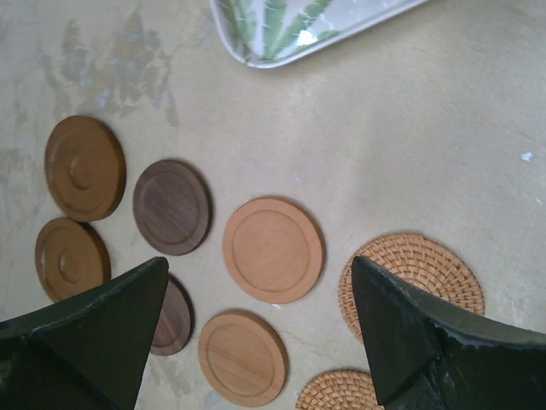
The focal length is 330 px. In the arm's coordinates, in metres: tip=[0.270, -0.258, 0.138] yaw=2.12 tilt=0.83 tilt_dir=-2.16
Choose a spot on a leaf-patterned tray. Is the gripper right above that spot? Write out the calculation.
Leaf-patterned tray: at (266, 33)
Where the gripper would land: (329, 226)
Offset right in the image ≈ -0.051 m
Offset up in the image ≈ 0.148 m
Image right, in the arm's axes = (cos(yaw), sin(yaw)) = (cos(2.12), sin(2.12)) = (-0.522, 0.853)
Image up, in the arm's axes = (-sin(yaw), cos(yaw)) = (-0.853, -0.522)
Move = offset right · image right + offset up · image up = -0.051 · (-0.522, 0.853) + 0.148 · (-0.853, -0.522) = (-0.100, -0.121) m
Goal = tip + move = (0.270, -0.258) + (-0.100, -0.121) = (0.170, -0.379) m
Length of the move = √((-0.100)² + (-0.121)²) = 0.157 m
Lined up (within 0.02 m)? 0.157 ≥ 0.02, so no
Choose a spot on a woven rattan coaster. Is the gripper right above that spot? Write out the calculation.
Woven rattan coaster: at (420, 260)
Where the gripper would land: (329, 226)
Offset right in the image ≈ 0.066 m
Offset up in the image ≈ -0.020 m
Image right, in the arm's axes = (cos(yaw), sin(yaw)) = (cos(2.12), sin(2.12)) = (-0.522, 0.853)
Image up, in the arm's axes = (-sin(yaw), cos(yaw)) = (-0.853, -0.522)
Move = offset right · image right + offset up · image up = 0.066 · (-0.522, 0.853) + (-0.020) · (-0.853, -0.522) = (-0.017, 0.067) m
Goal = tip + move = (0.270, -0.258) + (-0.017, 0.067) = (0.253, -0.191) m
Length of the move = √((-0.017)² + 0.067²) = 0.069 m
Lined up (within 0.02 m)? 0.069 ≥ 0.02, so no
